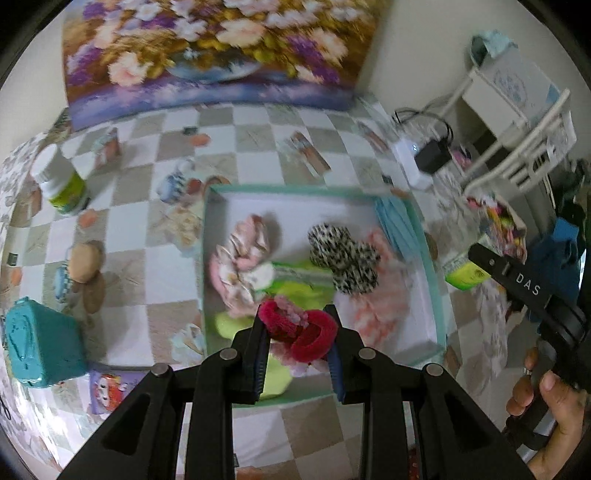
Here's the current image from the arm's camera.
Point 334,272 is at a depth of 24.7 centimeters.
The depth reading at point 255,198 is 27.2 centimeters.
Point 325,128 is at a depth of 37.1 centimeters.
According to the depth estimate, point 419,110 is 49.8 centimeters from the camera.
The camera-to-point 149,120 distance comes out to 28.9 centimeters.
